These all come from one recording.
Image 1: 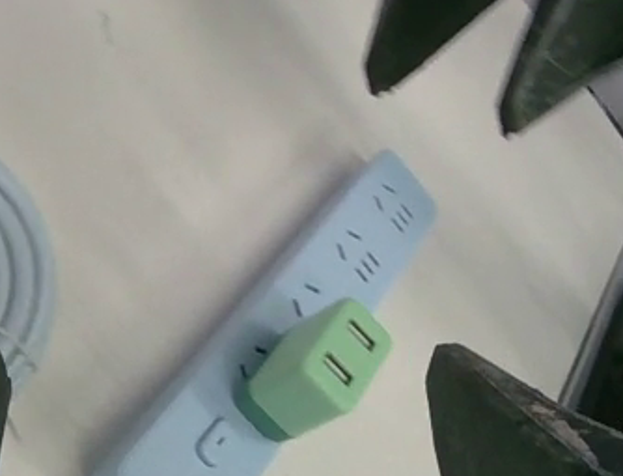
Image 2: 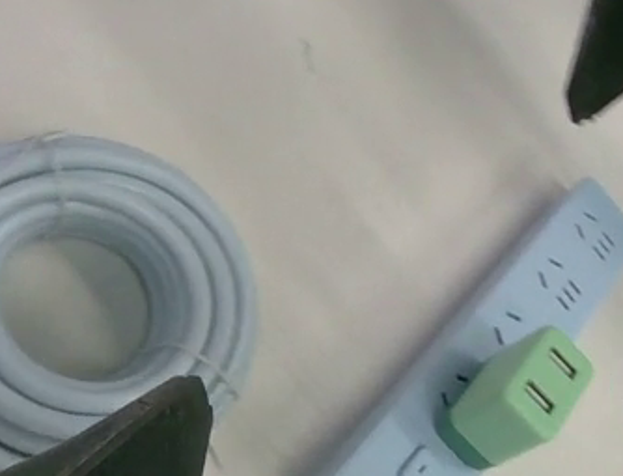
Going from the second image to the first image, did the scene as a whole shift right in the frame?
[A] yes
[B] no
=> B
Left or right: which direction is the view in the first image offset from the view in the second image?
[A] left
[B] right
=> B
